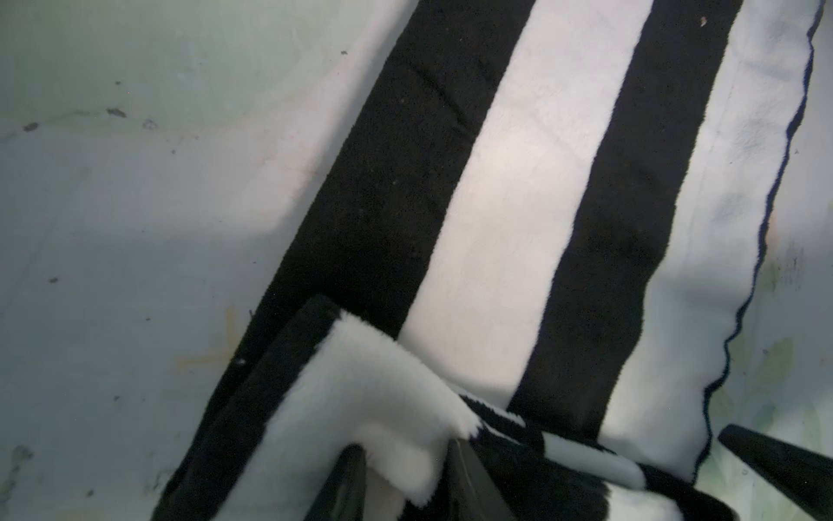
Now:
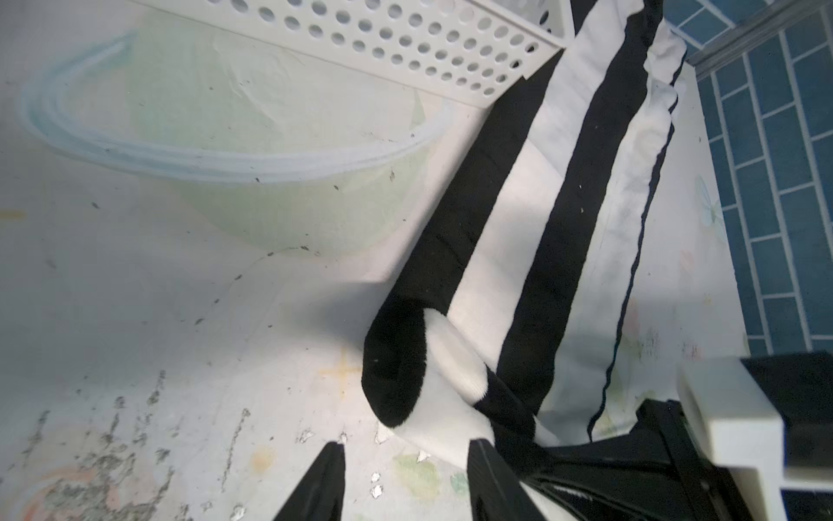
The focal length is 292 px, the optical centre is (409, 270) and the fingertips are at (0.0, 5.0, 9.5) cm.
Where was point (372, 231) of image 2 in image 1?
[272, 75]
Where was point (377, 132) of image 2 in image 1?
out of view
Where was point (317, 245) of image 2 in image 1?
[147, 106]
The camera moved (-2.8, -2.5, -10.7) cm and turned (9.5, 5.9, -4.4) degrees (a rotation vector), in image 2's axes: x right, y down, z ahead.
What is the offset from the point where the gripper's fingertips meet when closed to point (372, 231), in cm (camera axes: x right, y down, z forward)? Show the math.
Same point in image 1: (272, 75)
Lens distortion: small
With the camera's turn undone = (272, 75) rotated by (-9.5, -5.9, 4.4) degrees = (262, 121)
Parallax in x = 262 − 372 = -110 px
Pixels from centre = 262 − 409 = -147 px
Depth = (focal length × move right − pixels from centre × move ahead) ÷ parallax = (292 × (-2.8) − (-147) × (-10.7)) ÷ (-110) = (-817.6 − 1572.9) ÷ (-110) = -2390.5 ÷ (-110) = 21.7 cm
Right of the camera ≈ -2.8 cm
Down from the camera ≈ -2.7 cm
From the fingertips = (right, down, depth) − fingertips = (-2.8, -2.7, 21.7) − (0.0, 5.0, 9.5) = (-2.8, -7.7, 12.2) cm
Between the fingers? no
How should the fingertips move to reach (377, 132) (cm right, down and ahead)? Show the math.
Same point in image 1: out of view, so can't triangulate
Depth by eye ≈ 22.8 cm
Right of the camera ≈ -2.6 cm
Down from the camera ≈ -10.1 cm
From the fingertips = (right, down, depth) − fingertips = (-2.6, -10.1, 22.8) − (0.0, 5.0, 9.5) = (-2.6, -15.1, 13.3) cm
Between the fingers? no
